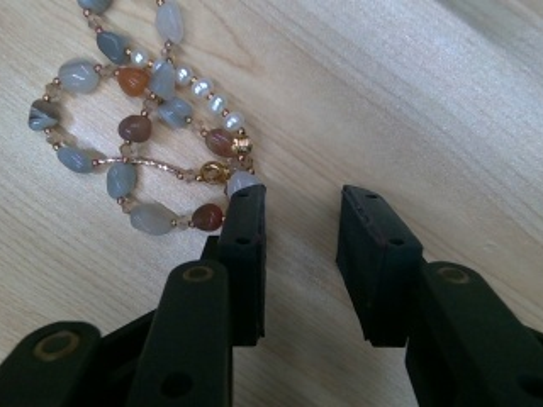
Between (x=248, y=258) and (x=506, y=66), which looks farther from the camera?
(x=506, y=66)

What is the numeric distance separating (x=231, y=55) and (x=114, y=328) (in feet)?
0.30

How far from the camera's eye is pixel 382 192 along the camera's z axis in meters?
0.11

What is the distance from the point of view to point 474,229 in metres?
0.11

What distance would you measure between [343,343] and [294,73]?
0.08m

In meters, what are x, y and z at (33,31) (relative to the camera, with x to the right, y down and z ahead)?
(-0.071, -0.051, 0.109)

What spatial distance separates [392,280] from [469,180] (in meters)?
0.05

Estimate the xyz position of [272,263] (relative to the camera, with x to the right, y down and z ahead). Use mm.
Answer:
(0, 18, 112)

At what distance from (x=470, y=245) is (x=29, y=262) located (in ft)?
0.45

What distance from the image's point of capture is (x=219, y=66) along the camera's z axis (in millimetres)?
106

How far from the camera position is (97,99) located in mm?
110

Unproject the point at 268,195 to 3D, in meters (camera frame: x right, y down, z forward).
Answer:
(-0.001, -0.002, 0.109)

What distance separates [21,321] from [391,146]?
0.13 m

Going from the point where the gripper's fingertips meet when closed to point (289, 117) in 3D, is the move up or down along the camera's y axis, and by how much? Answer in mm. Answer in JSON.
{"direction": "up", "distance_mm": 33}

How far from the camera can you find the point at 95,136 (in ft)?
0.36

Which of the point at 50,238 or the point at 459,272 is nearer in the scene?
the point at 459,272

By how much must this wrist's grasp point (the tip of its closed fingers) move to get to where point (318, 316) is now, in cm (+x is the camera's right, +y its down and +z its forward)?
(0.5, 2.6, 0.1)

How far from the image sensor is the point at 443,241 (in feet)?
0.35

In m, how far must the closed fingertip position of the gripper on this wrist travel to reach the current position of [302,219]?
0.005

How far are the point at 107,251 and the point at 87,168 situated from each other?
2.6 centimetres

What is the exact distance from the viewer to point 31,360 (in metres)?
0.05

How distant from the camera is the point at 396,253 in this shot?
0.07 metres

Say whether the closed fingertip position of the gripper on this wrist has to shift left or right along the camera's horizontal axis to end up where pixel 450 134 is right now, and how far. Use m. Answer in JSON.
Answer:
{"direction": "right", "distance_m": 0.041}

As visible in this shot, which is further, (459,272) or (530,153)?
(530,153)

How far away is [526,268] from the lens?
0.11 metres
